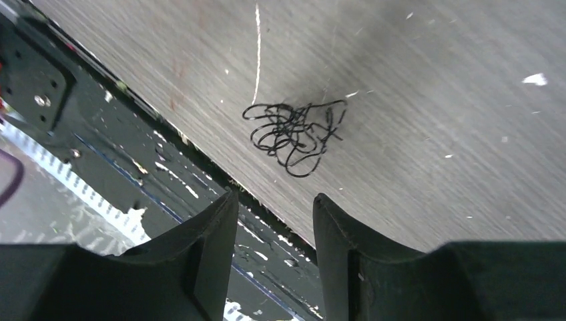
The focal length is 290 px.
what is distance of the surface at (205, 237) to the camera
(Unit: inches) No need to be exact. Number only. 3
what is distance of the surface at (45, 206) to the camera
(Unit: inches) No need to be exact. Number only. 13
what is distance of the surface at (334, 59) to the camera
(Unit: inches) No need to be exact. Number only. 8
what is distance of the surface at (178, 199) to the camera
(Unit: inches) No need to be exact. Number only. 11
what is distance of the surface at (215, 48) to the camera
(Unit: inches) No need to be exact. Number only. 8
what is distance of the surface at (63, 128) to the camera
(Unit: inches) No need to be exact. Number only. 11
